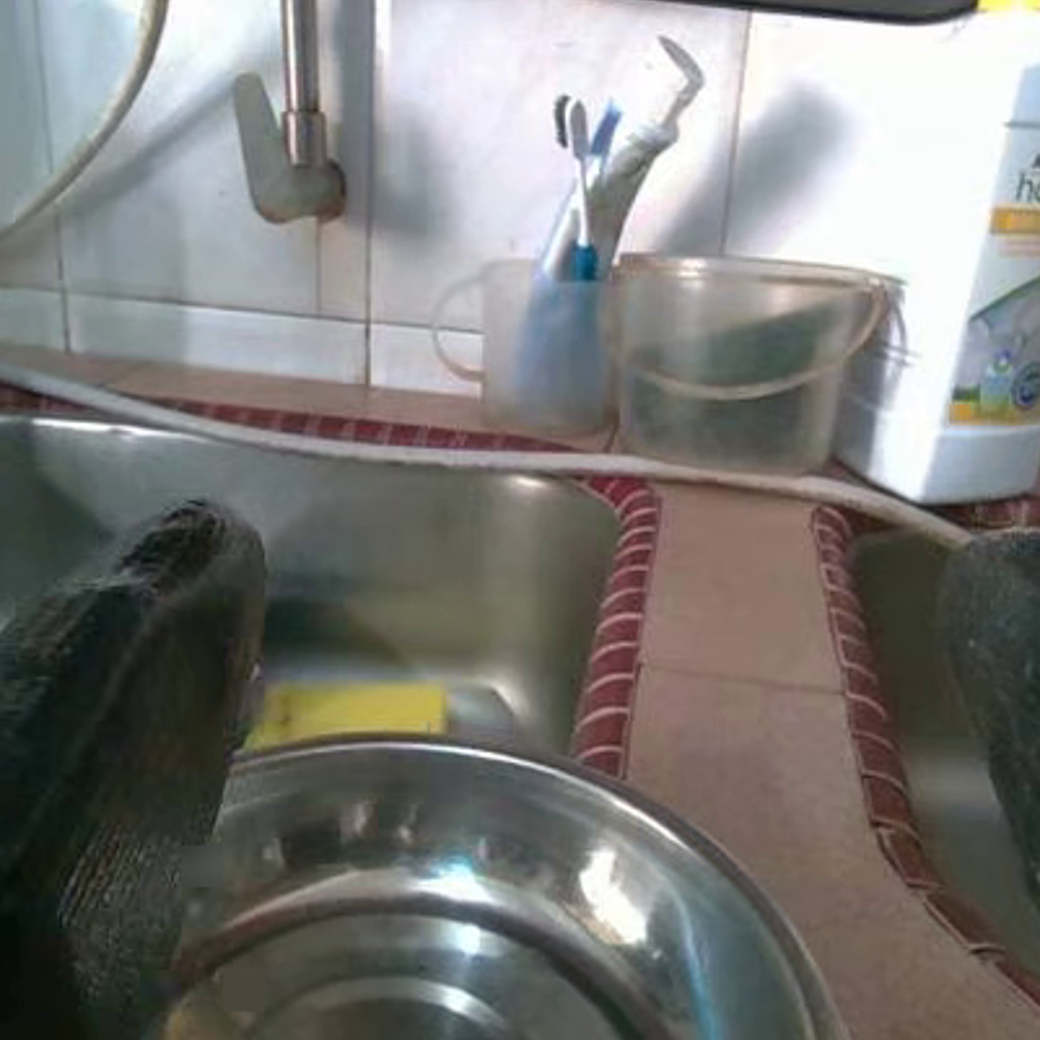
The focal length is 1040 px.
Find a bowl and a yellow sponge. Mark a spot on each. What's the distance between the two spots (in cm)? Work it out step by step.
Bowl: at (447, 934), depth ≈ 21.4 cm
Yellow sponge: at (296, 714), depth ≈ 52.1 cm
Gap in the image plane ≈ 9.7 cm
Depth gap = 52.1 - 21.4 = 30.7 cm
Straight-line distance = √(gap in the image plane² + depth gap²) = √(9.7² + 30.7²) = 32.2 cm
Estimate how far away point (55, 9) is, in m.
0.568
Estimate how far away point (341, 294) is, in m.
0.596
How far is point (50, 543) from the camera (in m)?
0.570
